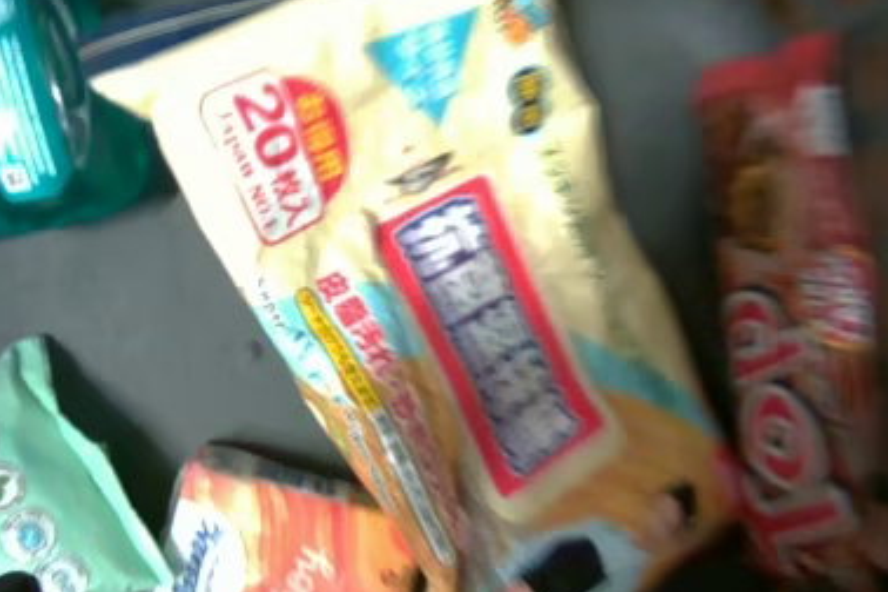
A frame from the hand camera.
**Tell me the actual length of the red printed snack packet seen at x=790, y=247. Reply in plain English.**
15.4 centimeters or so.

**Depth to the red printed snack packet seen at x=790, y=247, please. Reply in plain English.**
About 22.4 centimeters from the camera.

